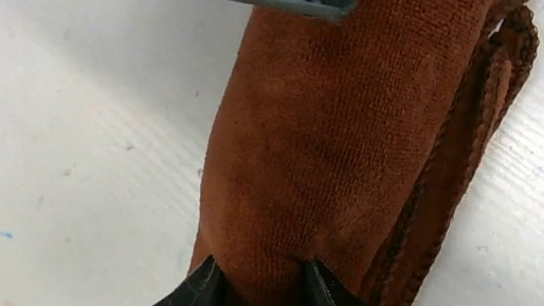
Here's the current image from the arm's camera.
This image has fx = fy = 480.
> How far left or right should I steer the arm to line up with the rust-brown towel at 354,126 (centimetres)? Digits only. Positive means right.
2.3
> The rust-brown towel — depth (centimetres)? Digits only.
12.1
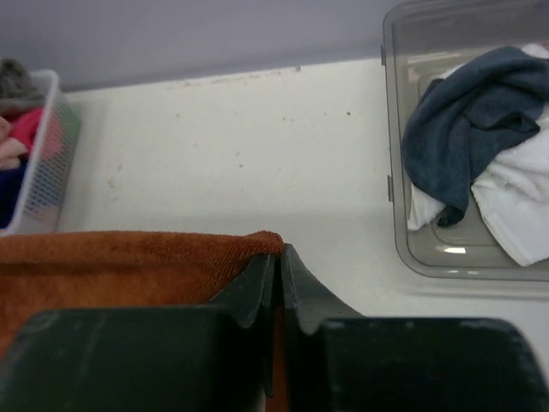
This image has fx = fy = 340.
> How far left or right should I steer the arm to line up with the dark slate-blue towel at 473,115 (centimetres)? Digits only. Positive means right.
26.3
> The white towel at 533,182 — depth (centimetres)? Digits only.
42.5
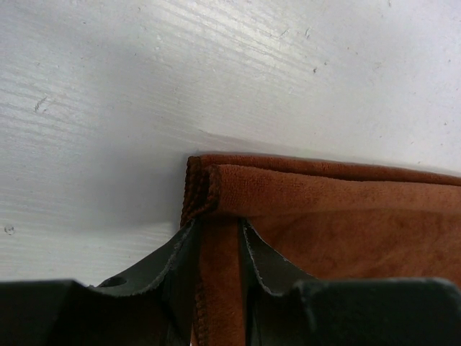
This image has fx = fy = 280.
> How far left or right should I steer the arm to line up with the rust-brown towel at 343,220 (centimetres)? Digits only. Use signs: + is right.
8.0
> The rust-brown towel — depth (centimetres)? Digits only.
18.6
